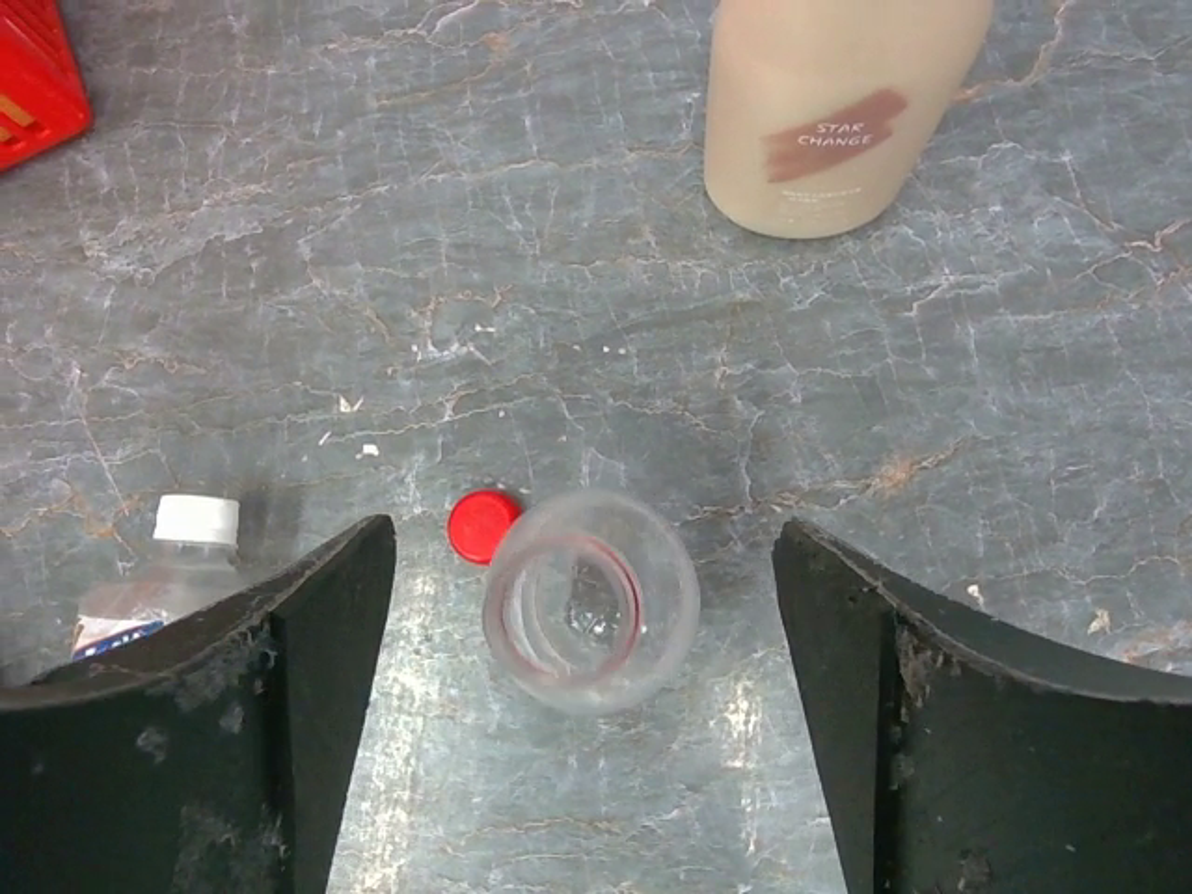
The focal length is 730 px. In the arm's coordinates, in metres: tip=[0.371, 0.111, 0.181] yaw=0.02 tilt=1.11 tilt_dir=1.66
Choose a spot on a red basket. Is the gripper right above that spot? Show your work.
Red basket: pixel (43, 101)
Spot straight below the gripper: (636, 576)
Offset right in the image: about -0.277 m
Offset up in the image: about 0.228 m
Image right, in the arm's axes = (cos(yaw), sin(yaw)) = (cos(0.02), sin(0.02)) = (1.000, 0.020)
Image up, in the arm's axes = (-sin(yaw), cos(yaw)) = (-0.020, 1.000)
Move = offset right * image right + offset up * image up = -0.277 * (1.000, 0.020) + 0.228 * (-0.020, 1.000) = (-0.282, 0.222) m
Goal = tip + move = (0.371, 0.111) + (-0.282, 0.222) = (0.089, 0.333) m
Distance to move = sqrt((-0.282)^2 + 0.222^2) = 0.359 m
Lined up (within 0.02 m)? 0.359 >= 0.02, so no
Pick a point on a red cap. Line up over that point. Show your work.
Red cap: pixel (481, 520)
Spot straight below the gripper: (636, 576)
Offset right in the image: about -0.064 m
Offset up in the image: about 0.024 m
Image right, in the arm's axes = (cos(yaw), sin(yaw)) = (cos(0.02), sin(0.02)) = (1.000, 0.020)
Image up, in the arm's axes = (-sin(yaw), cos(yaw)) = (-0.020, 1.000)
Move = offset right * image right + offset up * image up = -0.064 * (1.000, 0.020) + 0.024 * (-0.020, 1.000) = (-0.064, 0.023) m
Goal = tip + move = (0.371, 0.111) + (-0.064, 0.023) = (0.307, 0.134) m
Distance to move = sqrt((-0.064)^2 + 0.023^2) = 0.068 m
Lined up before the move (within 0.02 m)? 0.068 >= 0.02, so no
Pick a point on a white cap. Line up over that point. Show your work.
White cap: pixel (189, 520)
Spot straight below the gripper: (636, 576)
Offset right in the image: about -0.174 m
Offset up in the image: about 0.022 m
Image right, in the arm's axes = (cos(yaw), sin(yaw)) = (cos(0.02), sin(0.02)) = (1.000, 0.020)
Image up, in the arm's axes = (-sin(yaw), cos(yaw)) = (-0.020, 1.000)
Move = offset right * image right + offset up * image up = -0.174 * (1.000, 0.020) + 0.022 * (-0.020, 1.000) = (-0.174, 0.019) m
Goal = tip + move = (0.371, 0.111) + (-0.174, 0.019) = (0.197, 0.130) m
Distance to move = sqrt((-0.174)^2 + 0.019^2) = 0.175 m
Lined up before the move (within 0.02 m)? 0.175 >= 0.02, so no
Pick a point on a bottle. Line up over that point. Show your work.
Bottle: pixel (829, 92)
Spot straight below the gripper: (636, 576)
Offset right in the image: about 0.072 m
Offset up in the image: about 0.145 m
Image right, in the arm's axes = (cos(yaw), sin(yaw)) = (cos(0.02), sin(0.02)) = (1.000, 0.020)
Image up, in the arm's axes = (-sin(yaw), cos(yaw)) = (-0.020, 1.000)
Move = offset right * image right + offset up * image up = 0.072 * (1.000, 0.020) + 0.145 * (-0.020, 1.000) = (0.069, 0.146) m
Goal = tip + move = (0.371, 0.111) + (0.069, 0.146) = (0.440, 0.257) m
Distance to move = sqrt(0.069^2 + 0.146^2) = 0.161 m
Lined up before the move (within 0.02 m)? 0.161 >= 0.02, so no
